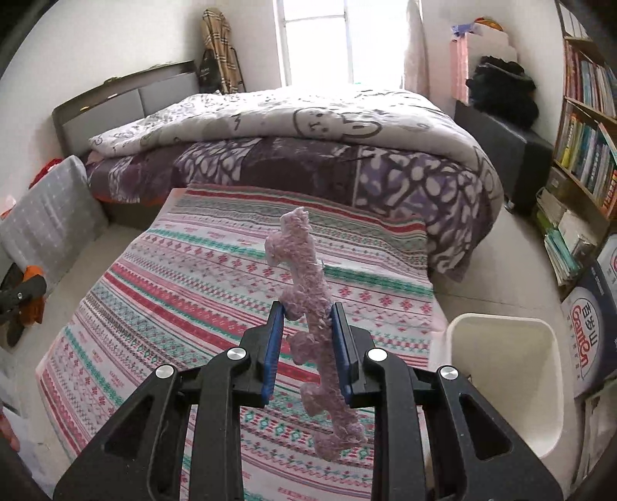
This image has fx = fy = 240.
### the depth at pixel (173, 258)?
Maybe 38.4 centimeters.

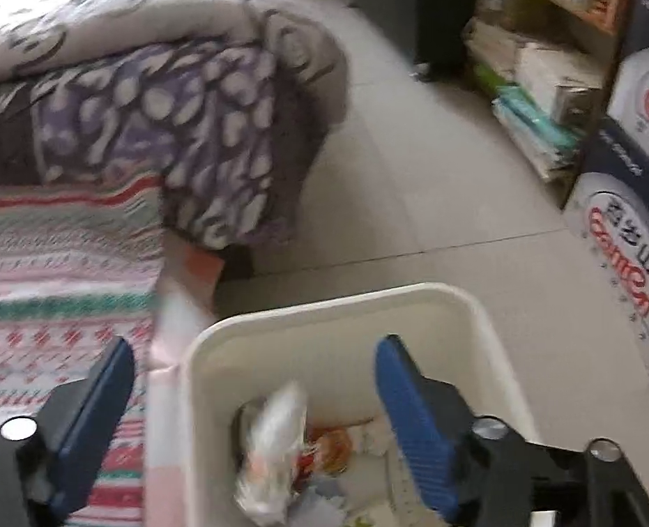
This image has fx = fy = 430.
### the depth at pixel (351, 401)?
Maybe 40.5 centimeters.

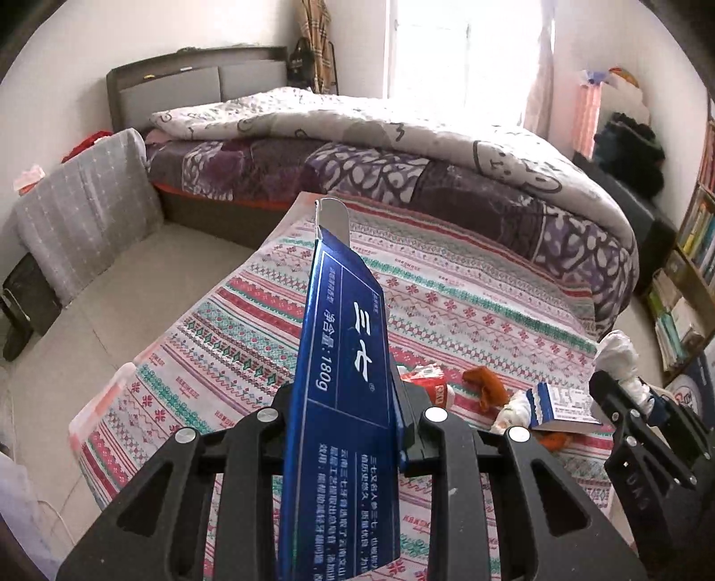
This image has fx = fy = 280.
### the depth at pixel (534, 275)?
Maybe 41.9 centimeters.

